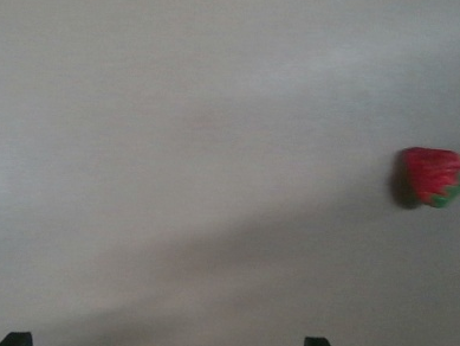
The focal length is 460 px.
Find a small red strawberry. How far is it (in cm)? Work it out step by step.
Location: (439, 174)
Edge pixels: (426, 148), (451, 198)
Apparent size = sqrt((451 - 426)**2 + (198 - 148)**2) = 56 px
True size ~ 3.1 cm
Distance = focal length * true size / apparent size = 460 * 3.1 / 56 = 25.5 cm
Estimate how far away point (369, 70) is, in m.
0.267
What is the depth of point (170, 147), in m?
0.260
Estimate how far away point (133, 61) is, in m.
0.254
